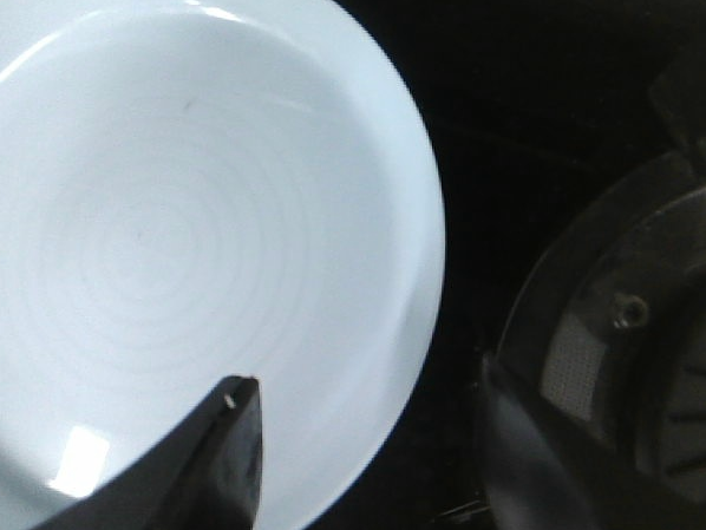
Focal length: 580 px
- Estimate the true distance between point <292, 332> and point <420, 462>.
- approximately 5.4 cm
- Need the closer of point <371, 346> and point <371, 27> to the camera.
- point <371, 346>
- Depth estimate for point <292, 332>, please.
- approximately 18.0 cm
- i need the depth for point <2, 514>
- approximately 17.3 cm
